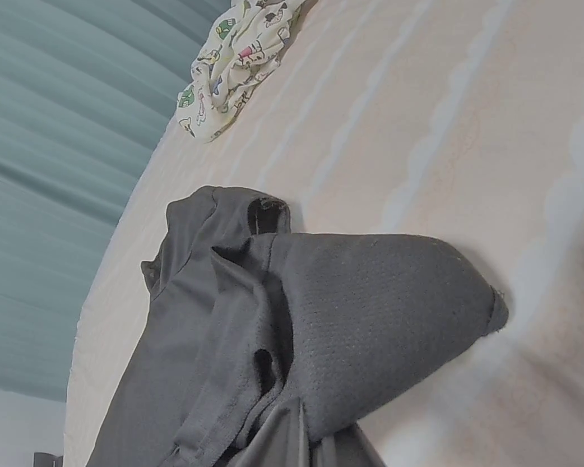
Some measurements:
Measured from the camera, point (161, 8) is 1.22 m away.
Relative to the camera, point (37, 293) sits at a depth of 1.47 m.
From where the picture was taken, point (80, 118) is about 1.26 m away.
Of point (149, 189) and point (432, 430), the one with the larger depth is point (149, 189).
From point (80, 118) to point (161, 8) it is 0.70 m.
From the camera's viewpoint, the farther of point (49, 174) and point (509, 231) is point (49, 174).
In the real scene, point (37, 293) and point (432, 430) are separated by 2.19 m, point to point.
